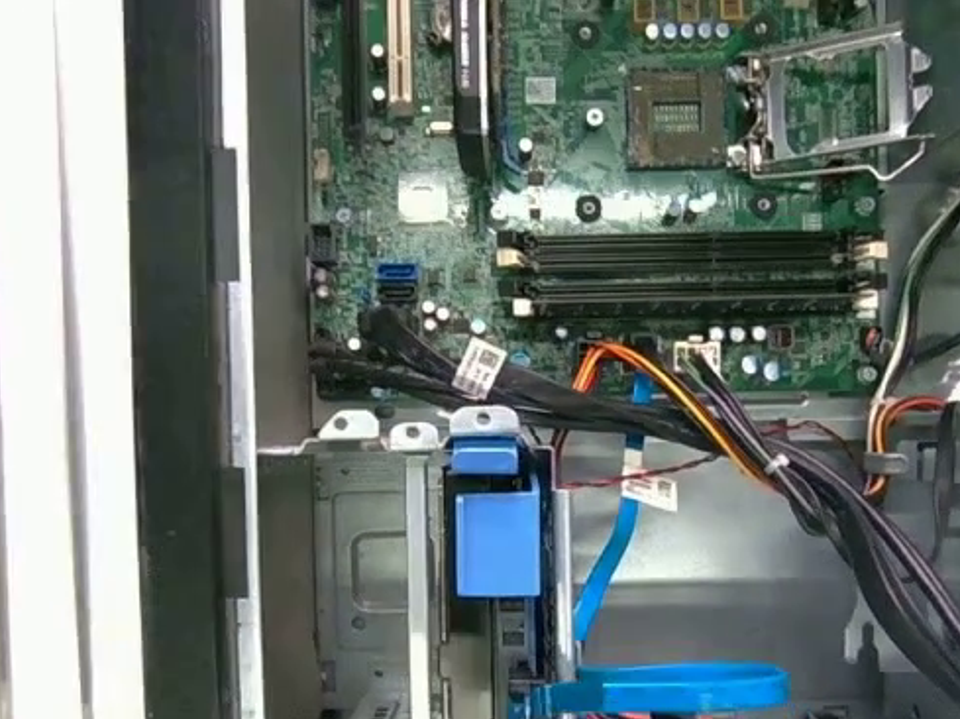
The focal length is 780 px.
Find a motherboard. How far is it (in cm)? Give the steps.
Pixel: (529, 181)
Opposite edges: (311, 187), (876, 187)
Size in pixels = 876 − 311 = 565 px
Real size ≈ 24.3 cm
Distance from the camera = focal length × real size ÷ size in pixels = 780 × 24.3 ÷ 565 = 33.5 cm
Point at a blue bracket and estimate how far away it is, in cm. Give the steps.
Pixel: (699, 686)
Opposite edges: (534, 692), (787, 686)
Size in pixels = √((787 − 534)² + (692 − 686)²) = 253 px
Real size ≈ 6.9 cm
Distance from the camera = focal length × real size ÷ size in pixels = 780 × 6.9 ÷ 253 = 21.3 cm
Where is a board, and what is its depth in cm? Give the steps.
Pixel: (395, 197)
Opposite edges: (311, 187), (874, 187)
Size in pixels = 874 − 311 = 563 px
Real size ≈ 24.2 cm
Distance from the camera = focal length × real size ÷ size in pixels = 780 × 24.2 ÷ 563 = 33.5 cm
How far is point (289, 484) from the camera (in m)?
0.310
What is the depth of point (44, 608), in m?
0.363
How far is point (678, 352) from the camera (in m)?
0.314
